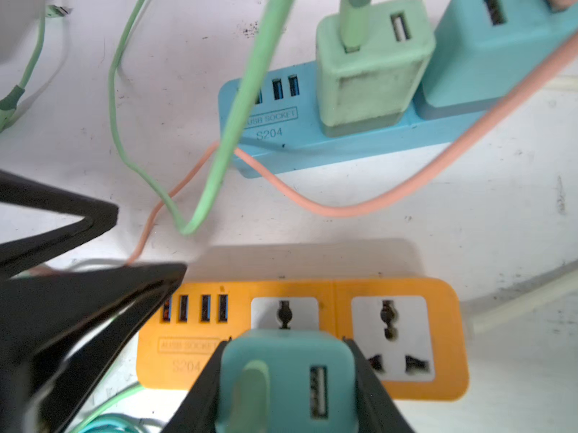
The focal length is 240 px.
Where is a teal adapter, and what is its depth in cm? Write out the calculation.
Position in the image: (287, 384)
Opposite edges: (219, 381), (355, 381)
Span in pixels = 355 − 219 = 136 px
True span ≈ 3.9 cm
Distance = focal length × true span / span in pixels = 240 × 3.9 / 136 = 6.9 cm
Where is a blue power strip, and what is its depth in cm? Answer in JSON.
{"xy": [284, 140], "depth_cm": 13.5}
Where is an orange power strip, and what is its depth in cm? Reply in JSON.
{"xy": [178, 341], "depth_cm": 12.6}
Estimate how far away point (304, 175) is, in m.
0.162
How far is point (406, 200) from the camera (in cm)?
15.0
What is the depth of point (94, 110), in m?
0.196
